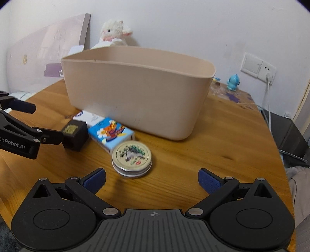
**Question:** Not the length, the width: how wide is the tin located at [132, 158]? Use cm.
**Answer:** 5.3

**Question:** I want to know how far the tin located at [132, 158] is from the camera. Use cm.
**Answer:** 18.4

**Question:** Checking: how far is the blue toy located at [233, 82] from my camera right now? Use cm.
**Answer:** 48.9

